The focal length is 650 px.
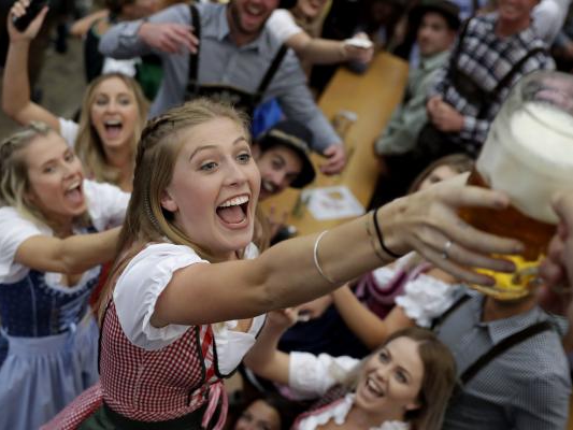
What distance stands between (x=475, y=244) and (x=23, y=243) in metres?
1.46

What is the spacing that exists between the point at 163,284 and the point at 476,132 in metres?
2.55

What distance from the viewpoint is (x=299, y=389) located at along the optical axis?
216 cm

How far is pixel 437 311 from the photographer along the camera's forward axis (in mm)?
2264

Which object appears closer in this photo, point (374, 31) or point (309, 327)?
point (309, 327)

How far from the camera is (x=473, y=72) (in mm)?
3261

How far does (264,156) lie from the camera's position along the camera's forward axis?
9.19ft

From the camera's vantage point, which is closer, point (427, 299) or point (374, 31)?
point (427, 299)

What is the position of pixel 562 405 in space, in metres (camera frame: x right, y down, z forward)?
(0.80, 0.55, 1.87)

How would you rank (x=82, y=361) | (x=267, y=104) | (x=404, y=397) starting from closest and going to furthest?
1. (x=404, y=397)
2. (x=82, y=361)
3. (x=267, y=104)

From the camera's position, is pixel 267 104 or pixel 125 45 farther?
pixel 267 104

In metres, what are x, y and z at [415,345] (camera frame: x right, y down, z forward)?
(0.38, 0.39, 1.93)

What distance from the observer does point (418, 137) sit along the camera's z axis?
3.54 meters

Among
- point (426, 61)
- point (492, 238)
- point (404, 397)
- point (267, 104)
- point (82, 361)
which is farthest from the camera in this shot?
point (426, 61)

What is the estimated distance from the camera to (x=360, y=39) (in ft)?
9.31

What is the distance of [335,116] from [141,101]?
59.1 inches

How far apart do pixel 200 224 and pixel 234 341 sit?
26 cm

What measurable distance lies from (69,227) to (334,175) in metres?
1.52

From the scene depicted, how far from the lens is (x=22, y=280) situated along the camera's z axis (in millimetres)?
1938

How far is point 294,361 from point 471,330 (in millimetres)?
583

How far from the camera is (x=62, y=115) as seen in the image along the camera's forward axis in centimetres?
452

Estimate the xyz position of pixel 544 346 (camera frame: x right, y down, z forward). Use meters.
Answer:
(0.76, 0.39, 1.90)

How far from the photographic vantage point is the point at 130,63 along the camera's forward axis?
342cm
